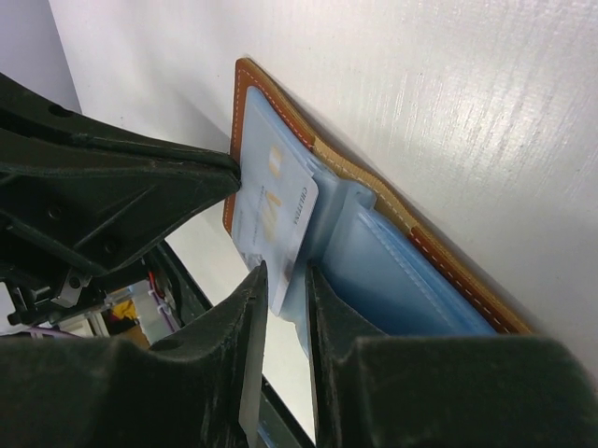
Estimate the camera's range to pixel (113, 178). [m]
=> 0.15 meters.
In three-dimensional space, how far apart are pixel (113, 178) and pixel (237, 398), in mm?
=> 112 millimeters.
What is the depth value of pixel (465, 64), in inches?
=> 3 inches.
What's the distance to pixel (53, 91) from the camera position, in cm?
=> 56 centimeters.
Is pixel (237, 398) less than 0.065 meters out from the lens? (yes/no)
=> No.
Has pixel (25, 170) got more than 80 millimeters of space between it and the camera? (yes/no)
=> Yes.
